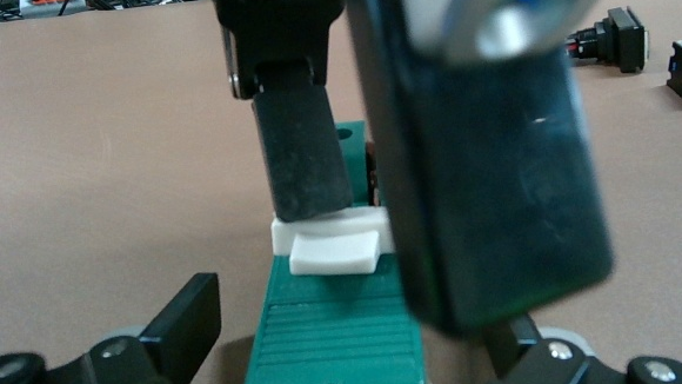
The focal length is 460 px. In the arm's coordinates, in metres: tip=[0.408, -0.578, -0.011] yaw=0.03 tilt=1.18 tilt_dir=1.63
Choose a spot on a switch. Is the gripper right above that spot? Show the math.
Switch: pixel (340, 348)
Where the gripper would land: (351, 301)
Gap right in the image ≈ 0.003 m
Gap up in the image ≈ -0.041 m
Image right, in the arm's axes = (cos(yaw), sin(yaw)) = (cos(0.03), sin(0.03)) = (1.000, 0.030)
Image up, in the arm's axes = (-sin(yaw), cos(yaw)) = (-0.030, 1.000)
Move = gap right * image right + gap up * image up = 0.003 * (1.000, 0.030) + (-0.041) * (-0.030, 1.000) = (0.004, -0.041) m
Target = tip + move = (0.408, -0.578) + (0.004, -0.041) = (0.412, -0.619) m
Distance to move = sqrt(0.004^2 + (-0.041)^2) = 0.041 m
Lined up (within 0.02 m)? 0.041 >= 0.02, so no
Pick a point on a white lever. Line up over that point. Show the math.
White lever: pixel (335, 251)
Where the gripper would land: (351, 301)
Gap right in the image ≈ 0.001 m
Gap up in the image ≈ -0.019 m, ignoring height (the point only appears above the landing spot because of the viewpoint)
Image right, in the arm's axes = (cos(yaw), sin(yaw)) = (cos(0.03), sin(0.03)) = (1.000, 0.030)
Image up, in the arm's axes = (-sin(yaw), cos(yaw)) = (-0.030, 1.000)
Move = gap right * image right + gap up * image up = 0.001 * (1.000, 0.030) + (-0.019) * (-0.030, 1.000) = (0.002, -0.019) m
Target = tip + move = (0.408, -0.578) + (0.002, -0.019) = (0.410, -0.597) m
Distance to move = sqrt(0.002^2 + (-0.019)^2) = 0.019 m
Lined up already (within 0.02 m)? 0.019 < 0.02, so yes
